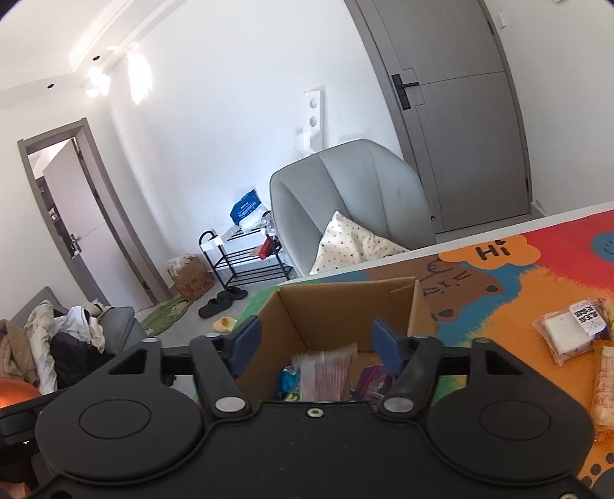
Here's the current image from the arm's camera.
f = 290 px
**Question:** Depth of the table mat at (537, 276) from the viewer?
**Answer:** ~0.292 m.

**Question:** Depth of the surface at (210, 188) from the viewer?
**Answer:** ~2.112 m.

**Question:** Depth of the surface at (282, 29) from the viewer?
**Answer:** ~1.412 m.

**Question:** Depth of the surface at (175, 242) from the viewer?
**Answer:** ~2.468 m.

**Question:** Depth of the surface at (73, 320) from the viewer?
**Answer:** ~1.014 m.

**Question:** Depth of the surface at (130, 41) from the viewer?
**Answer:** ~1.516 m.

